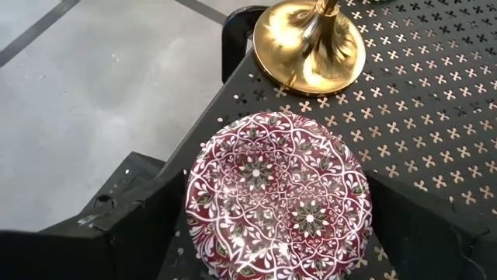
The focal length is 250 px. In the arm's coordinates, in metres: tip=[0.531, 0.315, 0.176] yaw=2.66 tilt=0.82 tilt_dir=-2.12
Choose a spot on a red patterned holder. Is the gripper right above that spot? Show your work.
Red patterned holder: pixel (279, 195)
Spot straight below the gripper: (273, 186)
Gap right in the picture ≈ 0.000 m
Gap up in the picture ≈ -0.007 m
Picture right, in the arm's axes = (cos(yaw), sin(yaw)) = (cos(2.66), sin(2.66)) = (-0.886, 0.463)
Picture up, in the arm's axes = (-sin(yaw), cos(yaw)) = (-0.463, -0.886)
Move = gap right * picture right + gap up * picture up = 0.000 * (-0.886, 0.463) + (-0.007) * (-0.463, -0.886) = (0.003, 0.006) m
Goal = tip + move = (0.531, 0.315) + (0.003, 0.006) = (0.534, 0.321) m
Distance to move = sqrt(0.003^2 + 0.006^2) = 0.007 m
Lined up (within 0.02 m)? 0.007 < 0.02, so yes
